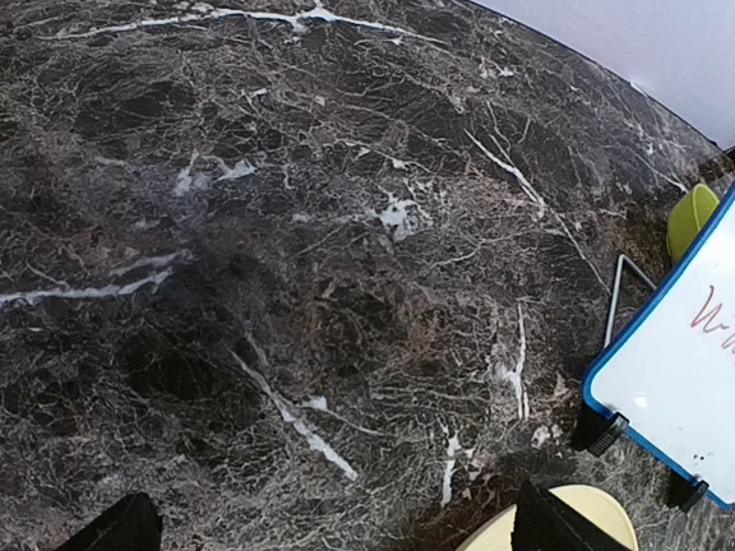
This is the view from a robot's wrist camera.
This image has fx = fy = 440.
fingertips—the whiteboard at (673, 370) distance?
245 millimeters
In this wrist-cam shot, is the green bowl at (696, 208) on the left or the right side of the fingers?
right
How much more forward travel do the fingers need to be level with the green bowl?
233 millimeters
In the wrist-mounted camera's frame, is an up or a down shift needed to point at the green bowl?
up
